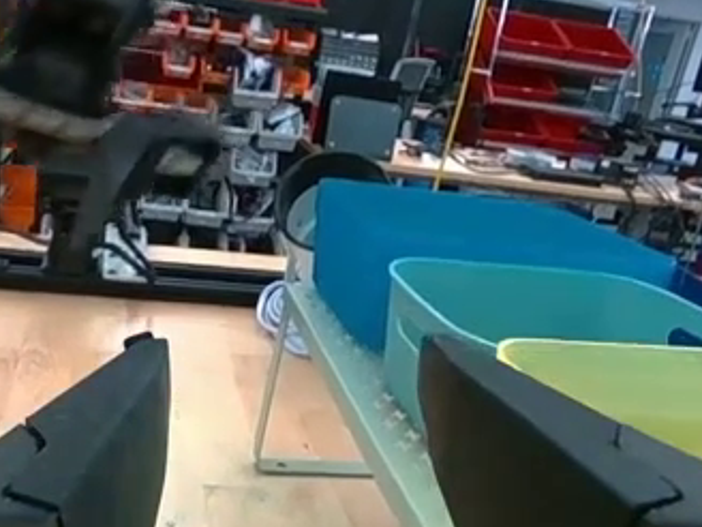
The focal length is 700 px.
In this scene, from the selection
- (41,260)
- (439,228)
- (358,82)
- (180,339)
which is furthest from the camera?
(358,82)

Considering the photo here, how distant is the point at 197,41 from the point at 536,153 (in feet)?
5.129

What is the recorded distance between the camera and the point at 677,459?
0.073m

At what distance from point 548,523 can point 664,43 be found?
19.118 ft

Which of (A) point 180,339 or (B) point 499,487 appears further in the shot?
(A) point 180,339

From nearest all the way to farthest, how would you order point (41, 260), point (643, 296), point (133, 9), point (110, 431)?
1. point (110, 431)
2. point (133, 9)
3. point (643, 296)
4. point (41, 260)

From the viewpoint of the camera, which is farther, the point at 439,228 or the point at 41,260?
the point at 41,260

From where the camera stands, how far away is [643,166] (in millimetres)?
3172

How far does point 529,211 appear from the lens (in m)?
0.514

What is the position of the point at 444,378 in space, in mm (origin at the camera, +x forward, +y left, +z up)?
(100, -12, -16)

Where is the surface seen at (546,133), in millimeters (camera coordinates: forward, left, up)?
(4507, -1174, 801)

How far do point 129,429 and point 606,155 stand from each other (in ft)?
10.922

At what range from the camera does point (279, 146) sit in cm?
232.5

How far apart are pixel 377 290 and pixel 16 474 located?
31.5cm

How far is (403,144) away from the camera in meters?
2.614

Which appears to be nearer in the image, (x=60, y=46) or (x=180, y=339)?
(x=60, y=46)

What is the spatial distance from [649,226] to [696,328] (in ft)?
9.723

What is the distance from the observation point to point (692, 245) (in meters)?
3.354

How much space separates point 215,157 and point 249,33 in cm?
198.9

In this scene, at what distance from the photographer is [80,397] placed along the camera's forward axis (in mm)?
78

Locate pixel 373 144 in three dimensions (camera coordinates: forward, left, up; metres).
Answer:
(2.361, -0.066, 0.399)

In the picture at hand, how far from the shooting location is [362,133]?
92.28 inches

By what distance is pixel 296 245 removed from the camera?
61.8 cm
